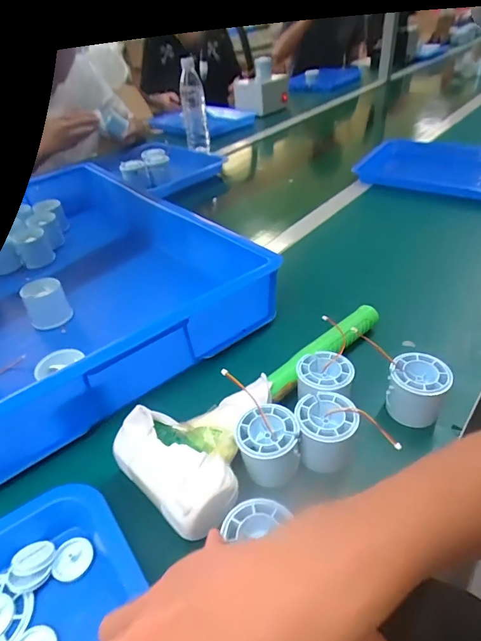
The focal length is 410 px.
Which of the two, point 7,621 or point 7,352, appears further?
point 7,352

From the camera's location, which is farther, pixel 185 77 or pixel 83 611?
pixel 185 77

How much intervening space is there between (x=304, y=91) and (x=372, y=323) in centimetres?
201.6

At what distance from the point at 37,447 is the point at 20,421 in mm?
37

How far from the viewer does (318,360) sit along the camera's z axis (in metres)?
0.419

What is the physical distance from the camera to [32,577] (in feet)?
1.028

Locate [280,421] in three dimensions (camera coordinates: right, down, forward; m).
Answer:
(0.035, 0.089, 0.362)

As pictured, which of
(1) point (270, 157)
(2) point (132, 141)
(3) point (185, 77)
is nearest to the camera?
(3) point (185, 77)

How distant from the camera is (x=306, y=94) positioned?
2.185 metres

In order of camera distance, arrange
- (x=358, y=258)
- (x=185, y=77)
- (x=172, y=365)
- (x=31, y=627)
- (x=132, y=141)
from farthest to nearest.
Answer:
(x=132, y=141) → (x=185, y=77) → (x=358, y=258) → (x=172, y=365) → (x=31, y=627)

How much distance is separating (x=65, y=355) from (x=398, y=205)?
742 mm

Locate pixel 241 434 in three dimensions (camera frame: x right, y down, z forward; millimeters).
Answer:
(1, 101, 368)

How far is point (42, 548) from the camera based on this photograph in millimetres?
329

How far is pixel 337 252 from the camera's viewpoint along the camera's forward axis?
2.947 feet

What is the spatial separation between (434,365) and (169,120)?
4.851 ft

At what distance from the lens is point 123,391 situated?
44.4cm

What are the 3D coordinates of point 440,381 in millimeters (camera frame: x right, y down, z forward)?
(187, 57, 387)

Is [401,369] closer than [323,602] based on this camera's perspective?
No

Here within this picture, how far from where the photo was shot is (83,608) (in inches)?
11.77

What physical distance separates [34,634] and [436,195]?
2.943 ft

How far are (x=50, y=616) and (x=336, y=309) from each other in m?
0.823

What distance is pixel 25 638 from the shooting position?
0.935 feet

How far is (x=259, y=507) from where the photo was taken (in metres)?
0.303
